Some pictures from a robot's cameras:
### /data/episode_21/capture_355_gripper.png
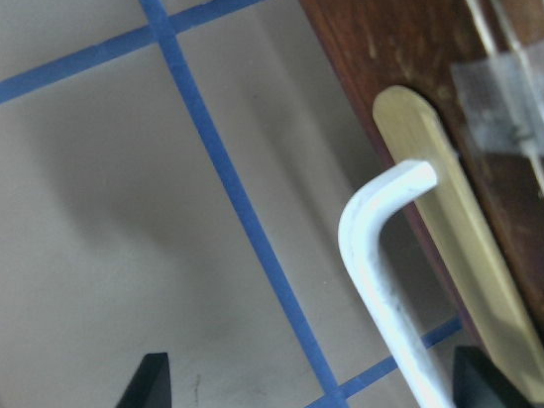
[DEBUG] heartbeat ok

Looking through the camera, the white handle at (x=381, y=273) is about 5.1 inches away.
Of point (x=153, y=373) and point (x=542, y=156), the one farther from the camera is point (x=153, y=373).
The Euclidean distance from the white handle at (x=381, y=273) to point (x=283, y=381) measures 6.9 inches.
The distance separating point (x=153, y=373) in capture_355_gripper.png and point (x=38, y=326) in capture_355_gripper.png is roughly 5.7 inches.
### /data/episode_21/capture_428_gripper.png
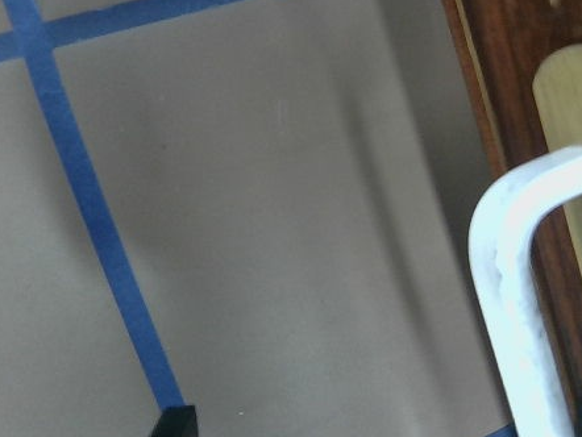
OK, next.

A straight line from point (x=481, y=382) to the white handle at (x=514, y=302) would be 6.9 inches long.
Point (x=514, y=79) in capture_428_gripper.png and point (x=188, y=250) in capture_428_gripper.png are 5.6 inches apart.
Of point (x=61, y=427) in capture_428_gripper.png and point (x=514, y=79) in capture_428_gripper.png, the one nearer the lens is point (x=514, y=79) in capture_428_gripper.png.
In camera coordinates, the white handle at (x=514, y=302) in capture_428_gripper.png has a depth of 5.5 inches.
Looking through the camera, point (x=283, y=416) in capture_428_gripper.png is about 10.8 inches away.
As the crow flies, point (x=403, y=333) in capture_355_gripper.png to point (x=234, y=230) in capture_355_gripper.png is 5.7 inches.
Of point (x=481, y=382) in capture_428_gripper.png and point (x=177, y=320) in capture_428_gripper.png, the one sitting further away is point (x=481, y=382) in capture_428_gripper.png.
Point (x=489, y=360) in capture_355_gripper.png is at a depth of 5.3 inches.
